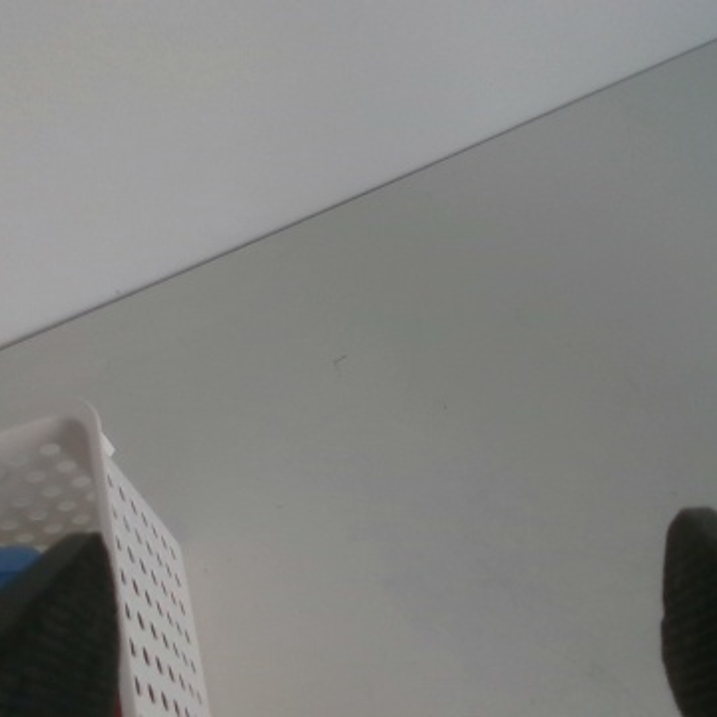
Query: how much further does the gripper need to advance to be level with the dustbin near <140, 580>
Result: 0.221 m.
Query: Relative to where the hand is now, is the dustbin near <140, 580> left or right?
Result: I'd say left.
